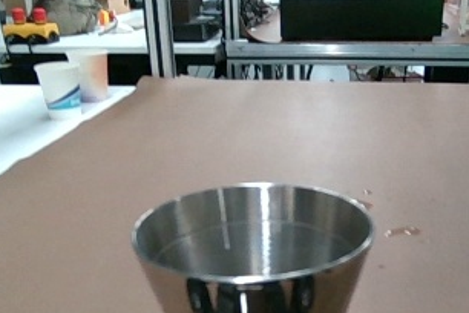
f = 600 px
How much does the cup at pixel (x=57, y=74) measure along its longest side? Approx. 91 millimeters.
I'd like to know the width of the cup at pixel (x=57, y=74). Approx. 57 millimeters.
Estimate the true distance between the cup at pixel (x=57, y=74) and the conical metal jigger at pixel (x=250, y=264). Approx. 950 millimeters.
Which is at a greater distance from the camera, the cup at pixel (x=57, y=74) or the conical metal jigger? The cup.
